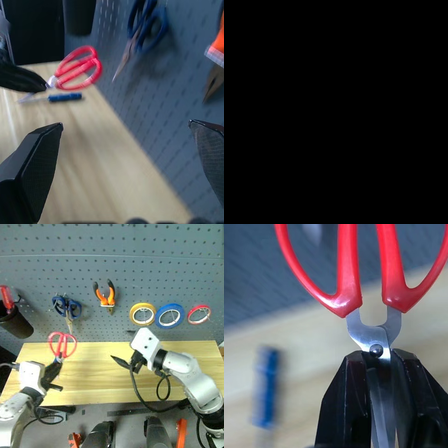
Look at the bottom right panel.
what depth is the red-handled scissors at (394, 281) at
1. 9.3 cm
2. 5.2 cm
1. 9.3 cm
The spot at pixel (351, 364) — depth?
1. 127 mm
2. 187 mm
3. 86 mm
3. 86 mm
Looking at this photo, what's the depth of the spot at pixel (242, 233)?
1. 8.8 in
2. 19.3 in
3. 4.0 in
1. 8.8 in
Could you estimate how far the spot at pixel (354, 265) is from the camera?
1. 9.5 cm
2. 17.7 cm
1. 9.5 cm
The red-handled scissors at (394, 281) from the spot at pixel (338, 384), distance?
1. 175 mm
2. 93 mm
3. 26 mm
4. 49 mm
4. 49 mm
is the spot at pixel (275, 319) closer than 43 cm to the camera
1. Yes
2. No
1. Yes
